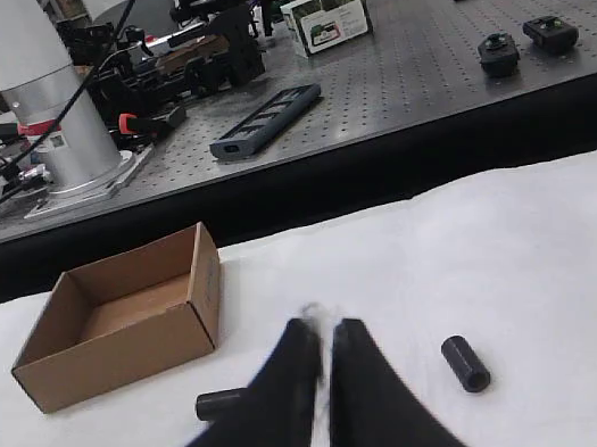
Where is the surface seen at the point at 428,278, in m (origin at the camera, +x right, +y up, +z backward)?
(0.098, -0.041, -0.412)

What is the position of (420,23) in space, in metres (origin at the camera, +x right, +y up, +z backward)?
(0.217, 0.357, -0.975)

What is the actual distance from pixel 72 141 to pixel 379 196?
400 millimetres

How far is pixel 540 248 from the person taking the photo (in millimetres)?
396

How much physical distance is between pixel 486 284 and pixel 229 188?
33.6cm

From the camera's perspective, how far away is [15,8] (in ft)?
2.149

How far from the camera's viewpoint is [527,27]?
0.651 metres

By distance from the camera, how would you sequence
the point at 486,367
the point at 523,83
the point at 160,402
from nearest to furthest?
the point at 486,367, the point at 160,402, the point at 523,83

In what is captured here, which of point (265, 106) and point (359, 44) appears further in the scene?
point (359, 44)

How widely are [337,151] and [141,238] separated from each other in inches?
10.27

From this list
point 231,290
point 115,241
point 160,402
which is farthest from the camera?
point 115,241

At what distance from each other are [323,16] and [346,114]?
1.388ft

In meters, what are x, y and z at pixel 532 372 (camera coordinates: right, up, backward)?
(0.132, -0.084, -0.308)

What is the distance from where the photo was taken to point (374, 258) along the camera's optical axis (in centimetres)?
46.0

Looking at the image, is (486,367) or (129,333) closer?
(486,367)

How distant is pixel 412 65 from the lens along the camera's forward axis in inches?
30.00

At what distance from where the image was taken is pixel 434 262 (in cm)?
42.6

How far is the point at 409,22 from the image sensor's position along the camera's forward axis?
101.3cm

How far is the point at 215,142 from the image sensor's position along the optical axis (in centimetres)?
66.5

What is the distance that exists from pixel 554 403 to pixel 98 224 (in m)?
0.540

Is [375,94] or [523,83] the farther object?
[375,94]

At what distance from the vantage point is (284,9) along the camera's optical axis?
1.002 metres

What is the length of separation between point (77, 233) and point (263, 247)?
0.265m
